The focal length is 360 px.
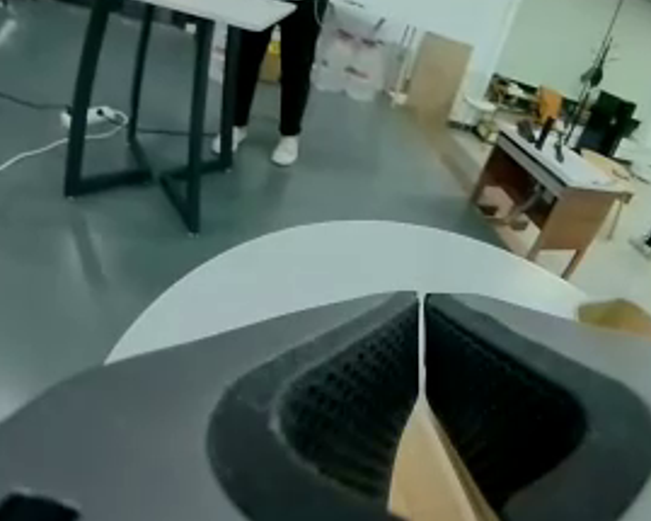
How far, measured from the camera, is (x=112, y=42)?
2.31m

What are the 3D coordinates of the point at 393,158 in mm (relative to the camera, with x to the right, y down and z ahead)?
(395, -593, 2114)

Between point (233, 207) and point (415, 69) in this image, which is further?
point (415, 69)

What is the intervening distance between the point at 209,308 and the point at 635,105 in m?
5.54

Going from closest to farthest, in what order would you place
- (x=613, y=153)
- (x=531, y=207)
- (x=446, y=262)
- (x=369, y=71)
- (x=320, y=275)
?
1. (x=320, y=275)
2. (x=446, y=262)
3. (x=531, y=207)
4. (x=369, y=71)
5. (x=613, y=153)

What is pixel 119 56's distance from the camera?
2164 mm

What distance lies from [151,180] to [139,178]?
0.187ft

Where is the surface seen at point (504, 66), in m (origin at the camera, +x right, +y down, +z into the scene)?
(1.971, -2.068, 3.313)

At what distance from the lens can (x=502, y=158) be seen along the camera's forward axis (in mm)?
1706

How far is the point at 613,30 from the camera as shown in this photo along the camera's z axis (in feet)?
9.82

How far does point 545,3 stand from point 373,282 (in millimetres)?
4326

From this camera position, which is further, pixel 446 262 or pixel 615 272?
pixel 615 272

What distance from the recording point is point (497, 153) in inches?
67.45

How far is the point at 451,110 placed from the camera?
355.4 centimetres

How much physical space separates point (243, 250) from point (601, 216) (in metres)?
1.69

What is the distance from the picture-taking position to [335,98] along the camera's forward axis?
8.861 feet

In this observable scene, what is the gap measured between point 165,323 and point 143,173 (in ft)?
4.19

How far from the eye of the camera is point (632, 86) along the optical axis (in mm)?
3563

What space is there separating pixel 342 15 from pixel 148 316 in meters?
2.96

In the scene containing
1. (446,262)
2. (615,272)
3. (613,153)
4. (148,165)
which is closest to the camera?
(446,262)

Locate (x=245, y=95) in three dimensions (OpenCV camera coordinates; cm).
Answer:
(-40.7, -74.3, 163.1)

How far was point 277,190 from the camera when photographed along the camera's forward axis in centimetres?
158.3

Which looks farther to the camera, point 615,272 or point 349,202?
point 615,272
